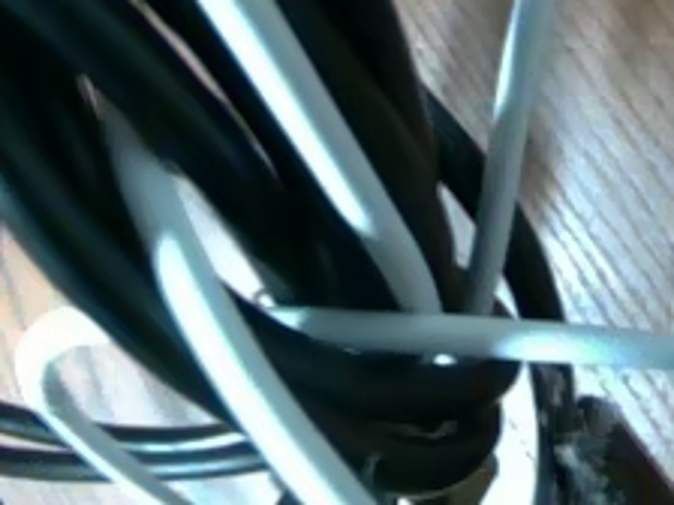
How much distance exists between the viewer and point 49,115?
0.225 feet

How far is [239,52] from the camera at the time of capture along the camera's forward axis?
0.07 meters

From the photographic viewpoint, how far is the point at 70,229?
71 mm

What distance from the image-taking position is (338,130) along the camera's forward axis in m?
0.07

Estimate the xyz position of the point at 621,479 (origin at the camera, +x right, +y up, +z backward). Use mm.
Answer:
(22, -18, -76)

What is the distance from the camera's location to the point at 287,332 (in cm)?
8.3

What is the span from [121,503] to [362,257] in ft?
0.67

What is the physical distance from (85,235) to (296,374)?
2.2 cm

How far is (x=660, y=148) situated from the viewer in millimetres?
188

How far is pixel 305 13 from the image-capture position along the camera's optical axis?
0.07 meters

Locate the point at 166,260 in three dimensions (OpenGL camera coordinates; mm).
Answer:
(-12, 0, -73)

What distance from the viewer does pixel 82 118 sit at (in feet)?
0.23

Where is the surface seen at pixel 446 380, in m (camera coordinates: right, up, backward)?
(0.010, -0.011, -0.090)

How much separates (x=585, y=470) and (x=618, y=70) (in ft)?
0.43

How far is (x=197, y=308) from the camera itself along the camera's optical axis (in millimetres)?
73
